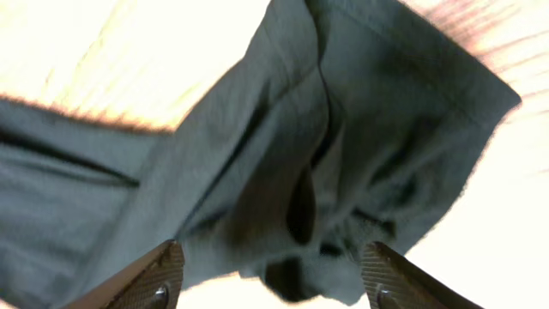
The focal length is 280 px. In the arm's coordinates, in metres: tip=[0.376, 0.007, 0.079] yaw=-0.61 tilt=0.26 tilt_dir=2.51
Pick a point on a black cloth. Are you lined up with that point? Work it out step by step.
Black cloth: at (313, 163)
Going straight down, the gripper lands at: (305, 164)
Error right in the picture ≈ 0.004 m
Error up in the picture ≈ 0.001 m
Picture right, in the arm's axes = (cos(yaw), sin(yaw)) = (cos(-0.61), sin(-0.61)) = (0.820, -0.573)
Picture up, in the arm's axes = (-sin(yaw), cos(yaw)) = (0.573, 0.820)
Move = error right · picture right + error up · picture up = 0.004 · (0.820, -0.573) + 0.001 · (0.573, 0.820) = (0.004, -0.001) m
Target = tip + move = (0.376, 0.007) + (0.004, -0.001) = (0.380, 0.006) m
Distance to move = √(0.004² + (-0.001)²) = 0.004 m
Lined up (within 0.02 m)? 0.004 < 0.02, so yes
